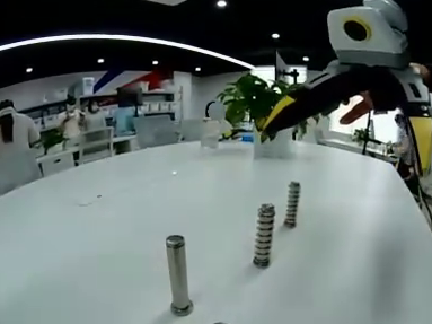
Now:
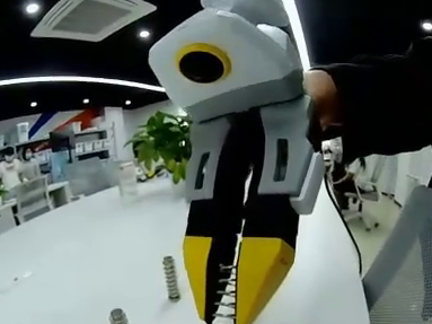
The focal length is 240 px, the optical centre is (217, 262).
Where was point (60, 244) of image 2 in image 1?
[145, 175]
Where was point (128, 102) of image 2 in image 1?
[198, 68]
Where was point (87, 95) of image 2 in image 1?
[157, 57]
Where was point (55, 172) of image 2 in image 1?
[120, 126]
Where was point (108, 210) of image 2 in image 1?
[190, 157]
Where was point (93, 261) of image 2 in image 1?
[189, 189]
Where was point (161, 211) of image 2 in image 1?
[249, 164]
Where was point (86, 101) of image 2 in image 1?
[155, 62]
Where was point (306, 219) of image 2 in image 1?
[386, 196]
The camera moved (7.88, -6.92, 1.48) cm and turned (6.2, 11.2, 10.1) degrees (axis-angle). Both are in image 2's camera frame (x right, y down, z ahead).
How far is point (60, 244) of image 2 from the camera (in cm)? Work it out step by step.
Match in image 1: (145, 175)
Lens distortion: too large to triangulate
Estimated depth ≈ 51.0 cm
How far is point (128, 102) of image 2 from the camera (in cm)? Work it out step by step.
Match in image 1: (198, 68)
Lens distortion: too large to triangulate
Estimated depth ≈ 534.4 cm
